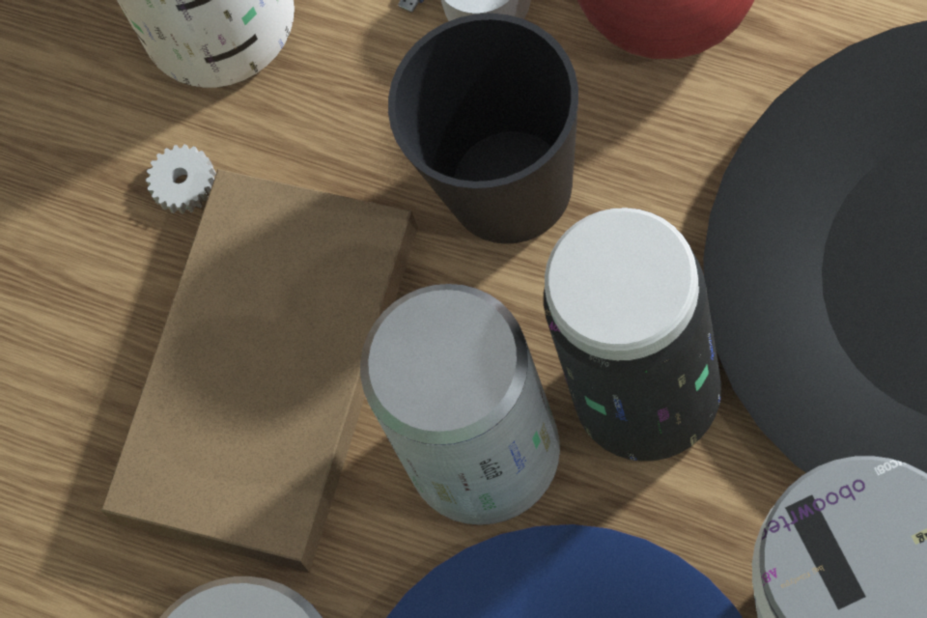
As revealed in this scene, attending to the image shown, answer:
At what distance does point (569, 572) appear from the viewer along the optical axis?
1079 mm

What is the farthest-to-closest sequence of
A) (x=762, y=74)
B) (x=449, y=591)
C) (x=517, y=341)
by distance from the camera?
1. (x=762, y=74)
2. (x=449, y=591)
3. (x=517, y=341)

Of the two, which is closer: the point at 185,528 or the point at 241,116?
the point at 185,528

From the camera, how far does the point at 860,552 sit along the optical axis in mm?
958

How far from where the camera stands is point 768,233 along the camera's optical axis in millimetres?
1119

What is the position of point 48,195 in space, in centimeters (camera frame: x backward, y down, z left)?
(-118.8, -5.2, 19.0)

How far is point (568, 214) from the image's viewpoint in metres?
1.148

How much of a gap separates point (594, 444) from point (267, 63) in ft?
0.781

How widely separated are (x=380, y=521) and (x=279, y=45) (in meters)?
0.231

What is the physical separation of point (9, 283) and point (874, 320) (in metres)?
0.388

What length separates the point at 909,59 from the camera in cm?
113.7

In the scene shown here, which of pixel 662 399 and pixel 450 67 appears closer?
pixel 662 399

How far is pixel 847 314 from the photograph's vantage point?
1109 mm

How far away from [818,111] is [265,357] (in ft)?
0.868

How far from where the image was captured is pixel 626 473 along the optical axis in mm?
1102

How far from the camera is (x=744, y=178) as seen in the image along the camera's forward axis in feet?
3.699

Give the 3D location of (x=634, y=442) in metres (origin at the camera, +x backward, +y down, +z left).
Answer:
(-1.073, 0.055, -0.071)
